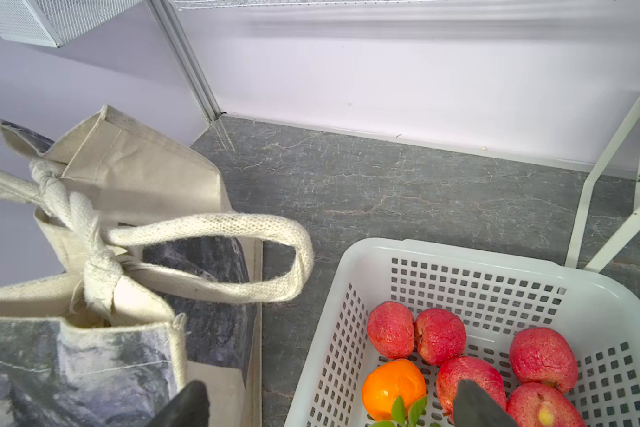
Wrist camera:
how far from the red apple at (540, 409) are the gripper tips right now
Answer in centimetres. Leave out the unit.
26.8

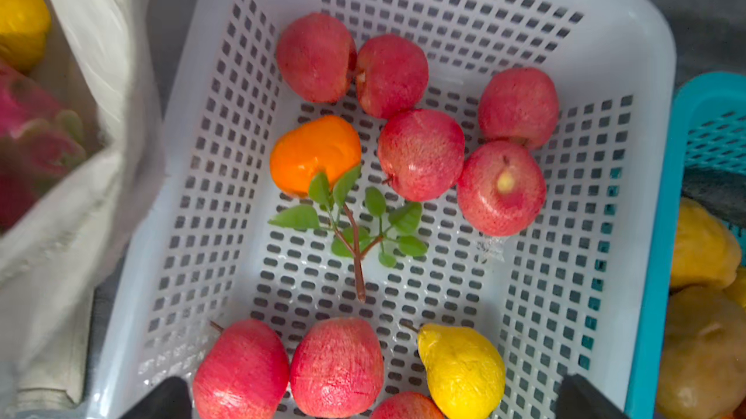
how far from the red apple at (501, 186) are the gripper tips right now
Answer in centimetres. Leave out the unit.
19.4

